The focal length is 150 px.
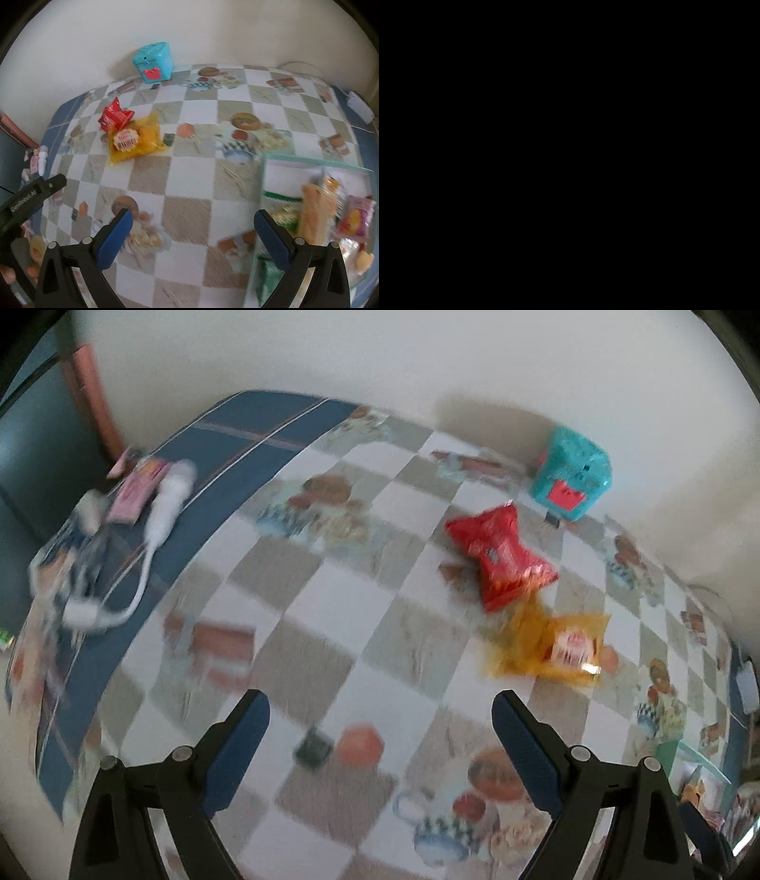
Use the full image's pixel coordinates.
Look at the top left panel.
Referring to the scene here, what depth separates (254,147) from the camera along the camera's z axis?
0.210 m

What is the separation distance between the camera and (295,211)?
0.464 feet

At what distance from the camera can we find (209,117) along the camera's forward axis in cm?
24.4

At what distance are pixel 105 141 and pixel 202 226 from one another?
25.4 cm

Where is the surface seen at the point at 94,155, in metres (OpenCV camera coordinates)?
(-0.207, -0.025, 0.258)

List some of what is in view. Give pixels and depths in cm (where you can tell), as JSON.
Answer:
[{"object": "white adapter", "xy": [360, 108]}, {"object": "yellow snack packet", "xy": [133, 141], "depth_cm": 20.0}, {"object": "mint-rimmed box", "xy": [315, 163], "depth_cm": 16.2}, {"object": "turquoise container", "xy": [154, 63], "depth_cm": 25.4}, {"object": "red snack packet", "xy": [114, 116], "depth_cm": 23.8}]

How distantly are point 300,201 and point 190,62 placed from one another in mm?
397

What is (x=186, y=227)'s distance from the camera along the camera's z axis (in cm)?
18.1

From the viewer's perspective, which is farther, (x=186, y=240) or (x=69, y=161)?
(x=69, y=161)

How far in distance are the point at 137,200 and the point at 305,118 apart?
340 mm

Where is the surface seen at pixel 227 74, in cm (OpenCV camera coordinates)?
(8.3, -22.0, 28.8)

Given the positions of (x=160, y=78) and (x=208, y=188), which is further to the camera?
(x=160, y=78)

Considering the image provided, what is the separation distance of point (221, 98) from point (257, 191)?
0.612ft

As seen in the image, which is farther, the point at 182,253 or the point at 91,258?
the point at 182,253

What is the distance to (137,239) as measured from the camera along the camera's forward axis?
0.183 metres

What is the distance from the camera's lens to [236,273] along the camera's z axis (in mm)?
147

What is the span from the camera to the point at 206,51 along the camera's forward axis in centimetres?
28.6

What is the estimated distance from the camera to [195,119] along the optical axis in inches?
9.72
